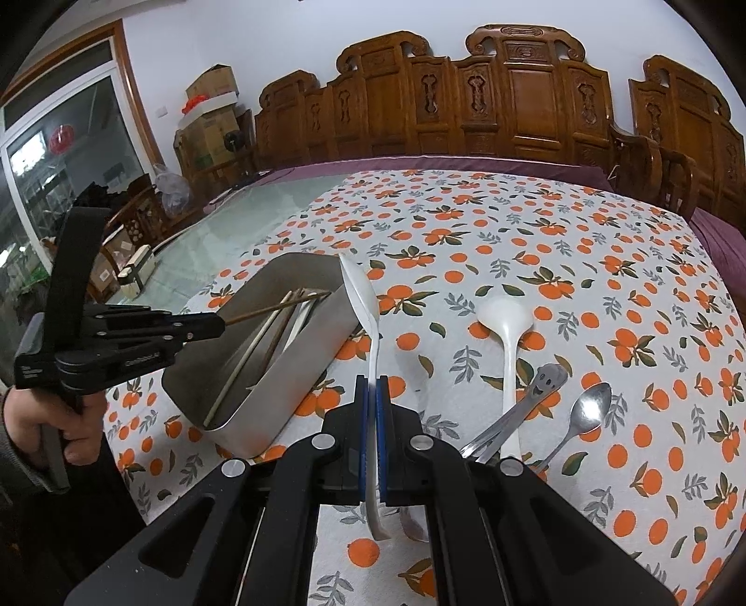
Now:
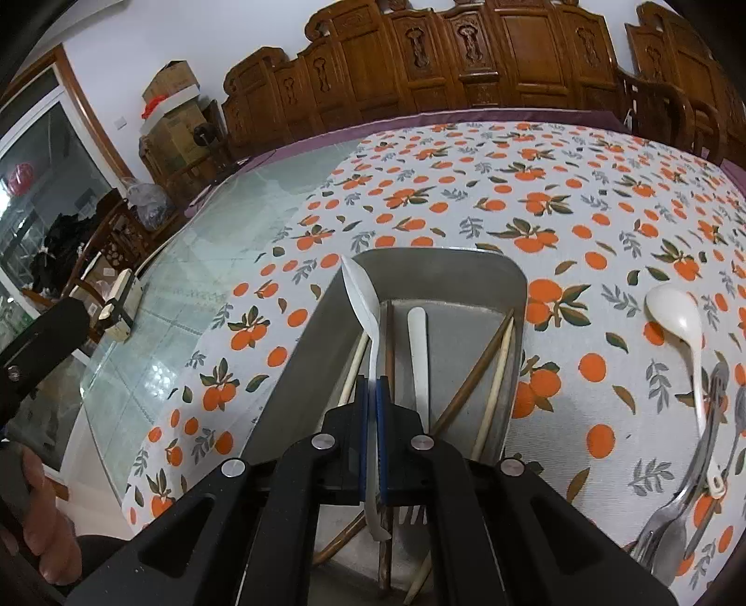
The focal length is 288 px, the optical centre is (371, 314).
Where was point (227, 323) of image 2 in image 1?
[210, 292]
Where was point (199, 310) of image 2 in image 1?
[195, 283]
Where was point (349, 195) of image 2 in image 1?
[316, 219]
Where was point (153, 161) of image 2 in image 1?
[184, 154]
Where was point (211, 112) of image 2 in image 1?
[244, 120]
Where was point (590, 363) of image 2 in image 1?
[407, 338]
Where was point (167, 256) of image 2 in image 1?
[180, 243]
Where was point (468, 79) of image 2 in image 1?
[469, 128]
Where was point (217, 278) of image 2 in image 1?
[214, 265]
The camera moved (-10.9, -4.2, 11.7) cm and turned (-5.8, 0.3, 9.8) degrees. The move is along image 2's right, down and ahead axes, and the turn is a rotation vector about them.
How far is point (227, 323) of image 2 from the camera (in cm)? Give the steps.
In image 1: (210, 292)
Lens distortion: too large to triangulate
Depth: about 29.6 cm
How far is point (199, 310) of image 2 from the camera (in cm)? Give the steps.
In image 1: (195, 283)
Lens distortion: too large to triangulate
Depth: about 35.0 cm
